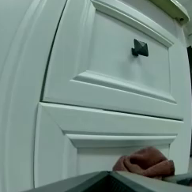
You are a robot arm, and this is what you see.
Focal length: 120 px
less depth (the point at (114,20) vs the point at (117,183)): The point at (117,183)
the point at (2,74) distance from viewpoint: 13 cm
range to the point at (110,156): 16 cm
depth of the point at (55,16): 16 cm
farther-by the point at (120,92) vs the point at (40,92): 4 cm
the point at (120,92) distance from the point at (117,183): 13 cm
